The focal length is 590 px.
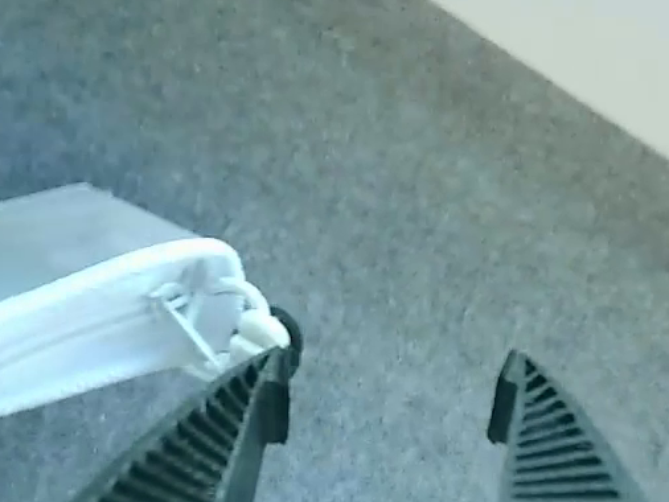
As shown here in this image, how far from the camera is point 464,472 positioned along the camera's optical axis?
1.093ft

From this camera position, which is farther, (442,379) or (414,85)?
(414,85)

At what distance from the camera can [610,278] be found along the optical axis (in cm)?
42.8

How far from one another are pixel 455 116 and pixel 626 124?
6.36 inches

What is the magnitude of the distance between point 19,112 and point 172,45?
0.103m

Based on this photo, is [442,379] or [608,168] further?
[608,168]

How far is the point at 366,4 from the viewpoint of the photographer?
455 mm

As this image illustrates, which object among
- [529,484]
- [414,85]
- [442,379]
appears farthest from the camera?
[414,85]

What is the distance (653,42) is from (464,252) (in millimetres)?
219

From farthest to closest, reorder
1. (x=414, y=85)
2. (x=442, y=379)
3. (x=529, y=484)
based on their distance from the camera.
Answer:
(x=414, y=85), (x=442, y=379), (x=529, y=484)

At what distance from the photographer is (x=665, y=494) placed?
1.229 feet

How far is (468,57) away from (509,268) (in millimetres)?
178

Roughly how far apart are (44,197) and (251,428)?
0.259 meters

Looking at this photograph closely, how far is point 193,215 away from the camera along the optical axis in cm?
33.9

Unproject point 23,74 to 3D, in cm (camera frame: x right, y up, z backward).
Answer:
(-17.9, 10.2, -34.6)

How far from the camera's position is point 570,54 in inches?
18.53

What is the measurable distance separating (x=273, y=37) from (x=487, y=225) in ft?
0.644

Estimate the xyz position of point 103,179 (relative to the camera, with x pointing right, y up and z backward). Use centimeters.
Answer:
(-12.9, 4.0, -33.4)

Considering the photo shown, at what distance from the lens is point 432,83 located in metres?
0.444

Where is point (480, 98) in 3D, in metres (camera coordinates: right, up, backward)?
(0.111, 0.117, -0.455)

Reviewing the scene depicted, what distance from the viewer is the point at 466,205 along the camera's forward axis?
1.341 ft

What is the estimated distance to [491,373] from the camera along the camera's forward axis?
0.365 m
